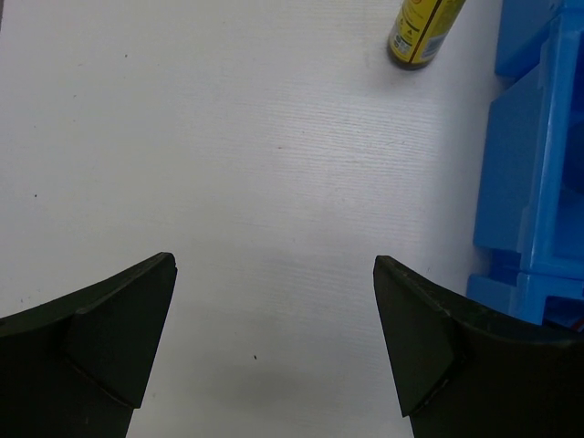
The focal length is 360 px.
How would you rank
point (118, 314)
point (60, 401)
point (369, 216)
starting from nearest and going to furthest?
point (60, 401), point (118, 314), point (369, 216)

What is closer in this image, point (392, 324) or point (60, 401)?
point (60, 401)

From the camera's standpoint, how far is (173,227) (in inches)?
13.46

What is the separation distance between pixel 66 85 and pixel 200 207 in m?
0.19

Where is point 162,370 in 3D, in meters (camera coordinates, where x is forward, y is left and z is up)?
(0.341, 0.117, -0.141)

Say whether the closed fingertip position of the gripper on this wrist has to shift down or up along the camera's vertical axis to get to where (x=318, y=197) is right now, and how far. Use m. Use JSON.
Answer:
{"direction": "up", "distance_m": 0.040}

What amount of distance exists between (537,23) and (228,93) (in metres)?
0.25

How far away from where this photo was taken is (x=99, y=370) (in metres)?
0.09

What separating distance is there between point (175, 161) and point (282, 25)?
0.16m

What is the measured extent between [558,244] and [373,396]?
0.683 ft

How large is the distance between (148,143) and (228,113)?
3.30 inches

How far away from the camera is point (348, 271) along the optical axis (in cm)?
32.5

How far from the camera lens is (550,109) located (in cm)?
20.6

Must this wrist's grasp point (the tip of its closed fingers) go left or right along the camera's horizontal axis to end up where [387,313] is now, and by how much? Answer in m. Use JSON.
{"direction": "right", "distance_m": 0.042}

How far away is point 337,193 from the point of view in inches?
12.87

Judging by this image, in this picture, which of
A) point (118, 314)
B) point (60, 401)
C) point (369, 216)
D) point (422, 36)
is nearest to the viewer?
point (60, 401)

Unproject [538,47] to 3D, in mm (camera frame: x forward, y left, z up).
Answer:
(251, -180, 124)

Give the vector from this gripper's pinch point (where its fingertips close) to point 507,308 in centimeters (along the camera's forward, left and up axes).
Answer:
(8.2, -15.0, -3.9)

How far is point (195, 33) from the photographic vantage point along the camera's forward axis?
13.48 inches

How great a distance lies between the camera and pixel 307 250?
12.94 inches

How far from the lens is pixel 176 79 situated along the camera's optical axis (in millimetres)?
344

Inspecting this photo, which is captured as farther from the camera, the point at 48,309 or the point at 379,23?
the point at 379,23

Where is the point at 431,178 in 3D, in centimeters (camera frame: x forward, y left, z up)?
(31.9, -13.0, 3.9)

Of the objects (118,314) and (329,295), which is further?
(329,295)

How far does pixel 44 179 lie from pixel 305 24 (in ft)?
0.98

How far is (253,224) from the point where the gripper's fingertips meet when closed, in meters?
0.19

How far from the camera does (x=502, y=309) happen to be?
23.9 cm
